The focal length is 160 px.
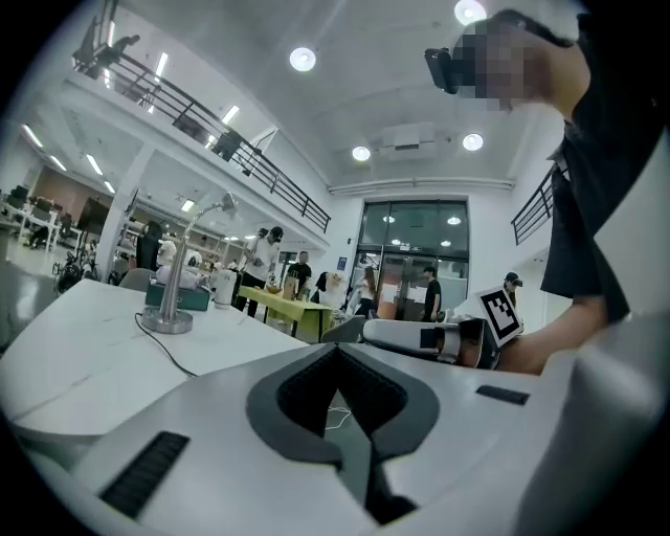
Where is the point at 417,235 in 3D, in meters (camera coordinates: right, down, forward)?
(2.508, -0.994, 4.465)

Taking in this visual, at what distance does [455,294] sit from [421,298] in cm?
95.2

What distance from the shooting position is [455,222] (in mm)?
3968

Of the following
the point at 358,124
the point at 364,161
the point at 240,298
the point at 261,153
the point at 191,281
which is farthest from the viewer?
the point at 364,161

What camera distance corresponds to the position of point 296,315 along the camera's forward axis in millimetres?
1488

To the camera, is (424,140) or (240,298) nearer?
(240,298)

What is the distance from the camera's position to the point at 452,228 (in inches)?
156.64

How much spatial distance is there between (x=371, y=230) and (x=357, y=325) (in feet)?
15.05

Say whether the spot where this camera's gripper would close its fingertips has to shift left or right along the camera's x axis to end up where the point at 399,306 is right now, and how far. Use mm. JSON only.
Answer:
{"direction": "right", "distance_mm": 1817}

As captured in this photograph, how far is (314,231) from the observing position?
493.2 cm

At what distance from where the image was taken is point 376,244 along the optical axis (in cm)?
502.9

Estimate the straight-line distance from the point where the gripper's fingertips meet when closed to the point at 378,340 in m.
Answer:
0.05

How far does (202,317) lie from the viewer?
45.6 centimetres

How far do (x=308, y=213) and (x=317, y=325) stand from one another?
381.9cm

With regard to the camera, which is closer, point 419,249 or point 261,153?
point 261,153

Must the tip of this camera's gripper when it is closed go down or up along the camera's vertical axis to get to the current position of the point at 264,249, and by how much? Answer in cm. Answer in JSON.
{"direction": "up", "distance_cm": 33.3}

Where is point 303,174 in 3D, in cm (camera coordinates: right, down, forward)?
(-100.1, -293.5, 450.3)

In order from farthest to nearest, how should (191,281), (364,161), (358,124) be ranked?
(364,161)
(358,124)
(191,281)

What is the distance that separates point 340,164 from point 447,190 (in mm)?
3636

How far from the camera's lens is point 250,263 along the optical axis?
2.21 meters

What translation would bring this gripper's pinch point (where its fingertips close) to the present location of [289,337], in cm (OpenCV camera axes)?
(-17.4, 20.3, 42.9)

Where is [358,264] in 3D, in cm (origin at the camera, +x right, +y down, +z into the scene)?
(77.6, -10.5, 516.2)

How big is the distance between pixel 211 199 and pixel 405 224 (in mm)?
5500

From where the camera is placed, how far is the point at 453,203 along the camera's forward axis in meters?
4.09

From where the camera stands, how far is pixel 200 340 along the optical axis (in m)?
0.31

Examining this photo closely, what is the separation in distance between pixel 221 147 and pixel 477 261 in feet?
21.66

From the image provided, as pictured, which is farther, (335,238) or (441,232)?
(335,238)
